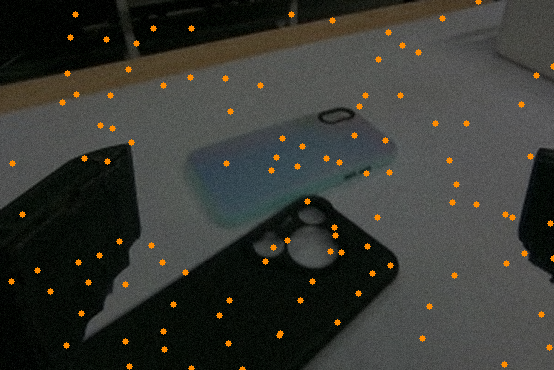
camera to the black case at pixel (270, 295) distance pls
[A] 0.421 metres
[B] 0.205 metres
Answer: [B]
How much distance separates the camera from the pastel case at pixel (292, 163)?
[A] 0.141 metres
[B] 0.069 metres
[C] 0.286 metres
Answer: [C]
